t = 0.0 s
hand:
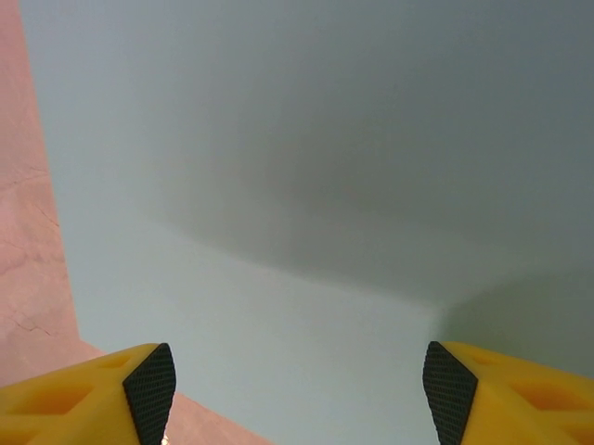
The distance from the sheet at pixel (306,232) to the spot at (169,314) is 0.074 m.
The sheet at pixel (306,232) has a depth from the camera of 0.103 m.
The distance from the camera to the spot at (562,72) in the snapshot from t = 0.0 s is 0.067 m.
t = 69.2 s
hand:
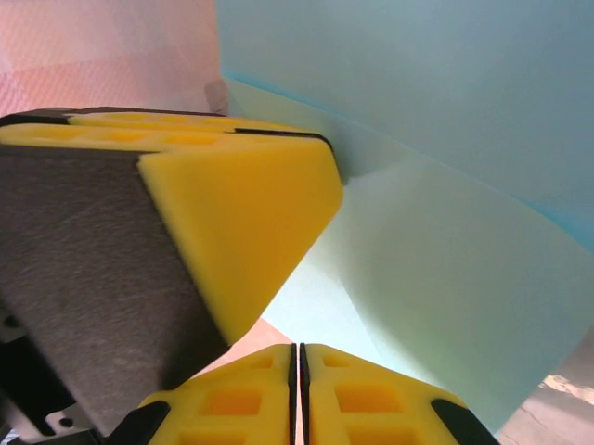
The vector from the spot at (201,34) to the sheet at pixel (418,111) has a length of 0.067 m.
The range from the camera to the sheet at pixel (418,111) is 0.068 m.
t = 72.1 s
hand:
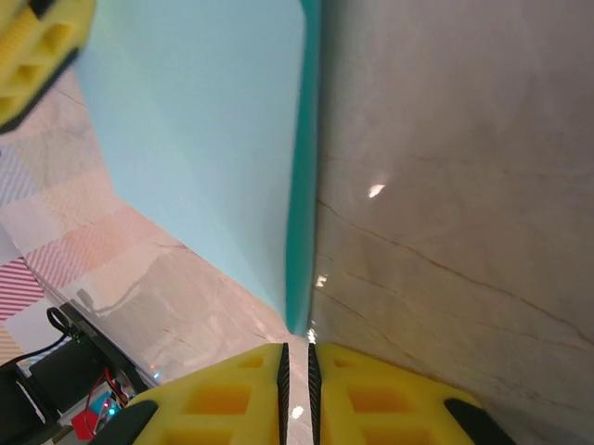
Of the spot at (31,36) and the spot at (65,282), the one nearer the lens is the spot at (31,36).
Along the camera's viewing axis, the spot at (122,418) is 0.058 m out.
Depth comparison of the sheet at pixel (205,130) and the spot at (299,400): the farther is the spot at (299,400).
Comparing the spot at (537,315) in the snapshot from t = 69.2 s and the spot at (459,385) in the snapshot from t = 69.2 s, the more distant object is the spot at (459,385) in the snapshot from t = 69.2 s.
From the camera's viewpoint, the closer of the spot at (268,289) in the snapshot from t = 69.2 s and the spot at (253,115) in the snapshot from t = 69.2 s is the spot at (268,289) in the snapshot from t = 69.2 s.
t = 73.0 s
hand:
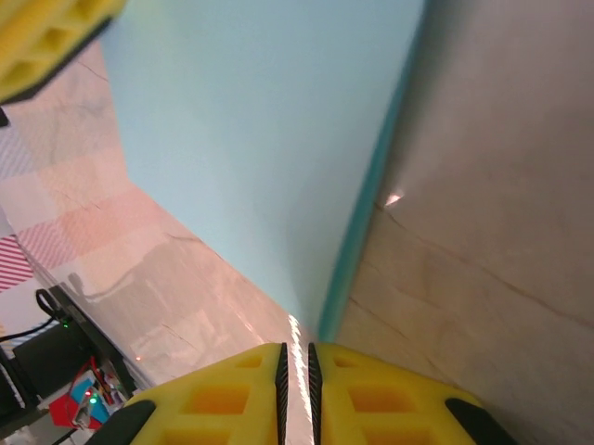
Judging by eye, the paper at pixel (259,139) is 0.074 m from the camera.
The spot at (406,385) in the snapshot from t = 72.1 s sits 0.068 m from the camera.
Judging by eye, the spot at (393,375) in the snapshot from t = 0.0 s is 0.106 m from the camera.
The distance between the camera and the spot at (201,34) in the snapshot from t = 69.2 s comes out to 0.101 m.
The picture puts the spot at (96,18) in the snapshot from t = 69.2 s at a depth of 0.139 m.
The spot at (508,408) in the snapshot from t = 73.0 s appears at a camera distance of 0.060 m.
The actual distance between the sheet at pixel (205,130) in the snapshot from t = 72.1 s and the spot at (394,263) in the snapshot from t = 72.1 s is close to 0.050 m.
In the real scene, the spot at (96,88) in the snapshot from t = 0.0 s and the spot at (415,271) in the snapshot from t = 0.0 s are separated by 0.116 m, point to point.
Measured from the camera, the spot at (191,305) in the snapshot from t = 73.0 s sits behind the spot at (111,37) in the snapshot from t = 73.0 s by 0.047 m.
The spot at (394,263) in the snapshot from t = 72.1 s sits 0.063 m from the camera.
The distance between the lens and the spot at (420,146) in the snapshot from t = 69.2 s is 0.071 m.
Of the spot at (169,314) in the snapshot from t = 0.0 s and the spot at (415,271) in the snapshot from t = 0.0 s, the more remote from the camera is the spot at (169,314) in the snapshot from t = 0.0 s.
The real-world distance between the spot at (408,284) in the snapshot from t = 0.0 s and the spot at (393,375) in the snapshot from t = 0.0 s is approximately 0.031 m.
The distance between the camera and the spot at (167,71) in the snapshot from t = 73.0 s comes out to 0.086 m.
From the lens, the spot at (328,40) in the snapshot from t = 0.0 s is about 0.083 m away.
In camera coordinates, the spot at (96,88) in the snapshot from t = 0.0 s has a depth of 0.120 m.
